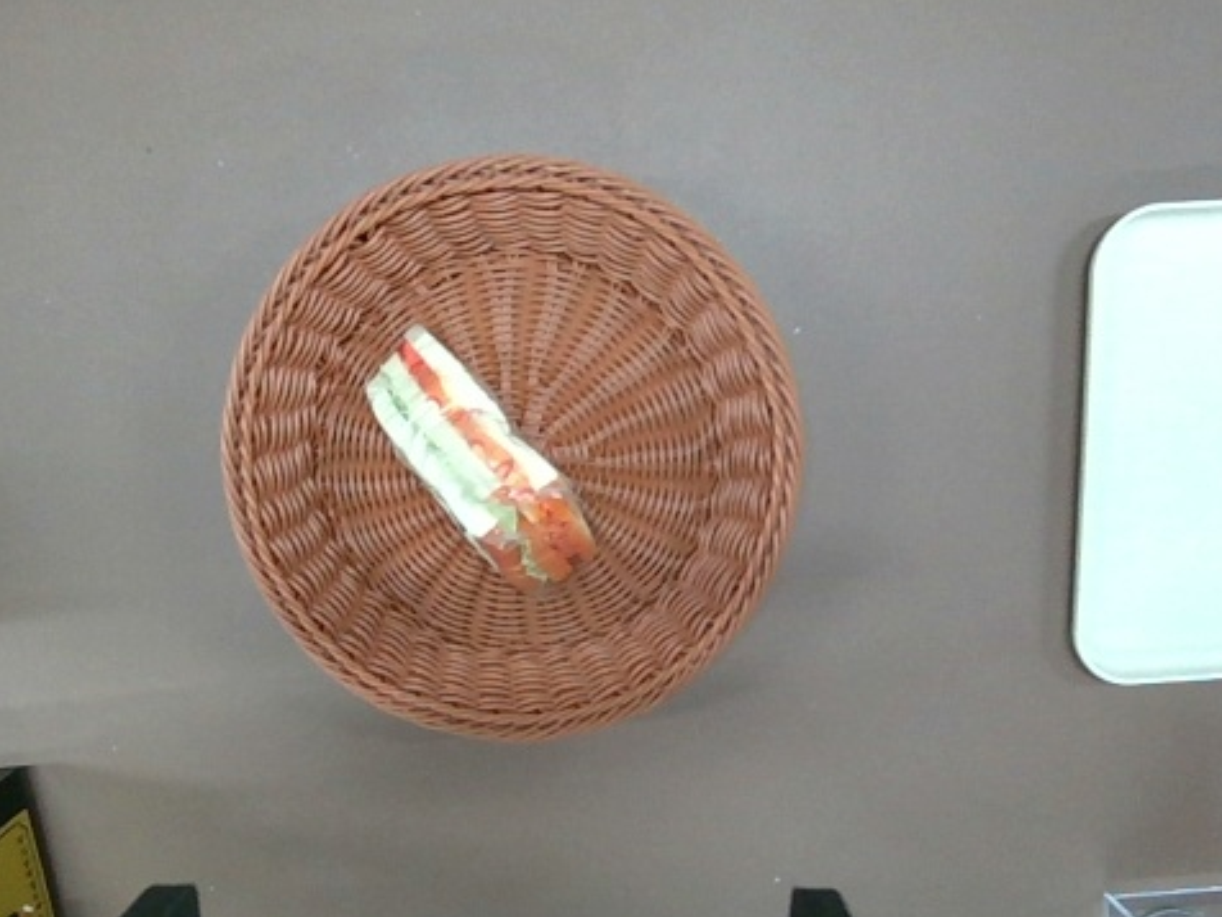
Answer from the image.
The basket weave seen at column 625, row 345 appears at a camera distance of 53.7 cm.
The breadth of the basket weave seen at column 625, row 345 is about 29.3 cm.
